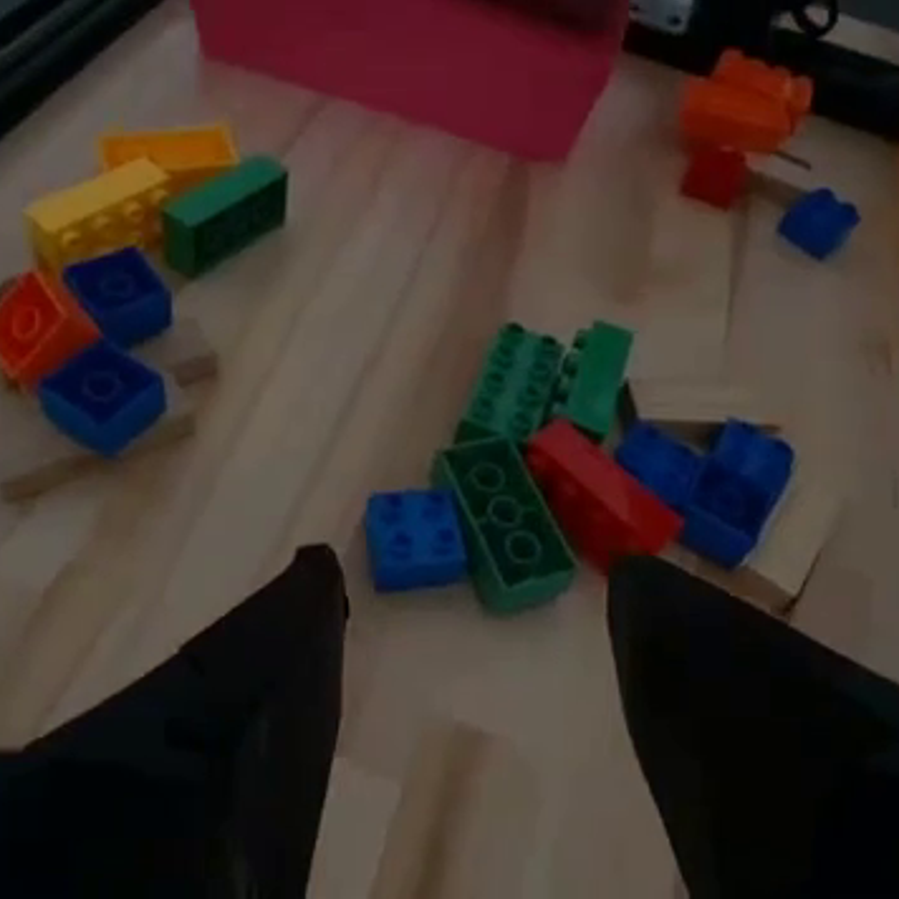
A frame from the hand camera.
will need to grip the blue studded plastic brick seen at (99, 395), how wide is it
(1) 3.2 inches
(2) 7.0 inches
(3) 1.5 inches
3
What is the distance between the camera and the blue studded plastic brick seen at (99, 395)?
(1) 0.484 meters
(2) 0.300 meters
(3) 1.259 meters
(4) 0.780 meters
2
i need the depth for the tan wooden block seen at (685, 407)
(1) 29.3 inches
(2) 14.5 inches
2
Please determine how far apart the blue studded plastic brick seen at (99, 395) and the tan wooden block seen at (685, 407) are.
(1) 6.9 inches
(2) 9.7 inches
2
